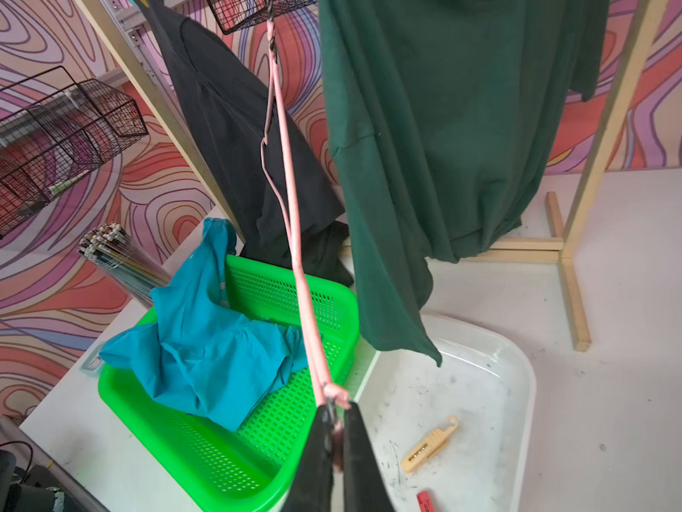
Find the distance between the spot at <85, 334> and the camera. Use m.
0.697 m from the camera.
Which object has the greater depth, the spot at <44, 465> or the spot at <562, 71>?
Farther: the spot at <44, 465>
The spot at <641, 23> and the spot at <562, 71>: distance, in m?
roughly 0.055 m
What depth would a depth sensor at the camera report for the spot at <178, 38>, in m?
Somewhere near 0.381 m.
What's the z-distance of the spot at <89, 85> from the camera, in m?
It's roughly 0.648 m from the lens.
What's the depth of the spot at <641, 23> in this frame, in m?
The spot at <641, 23> sits about 0.237 m away.
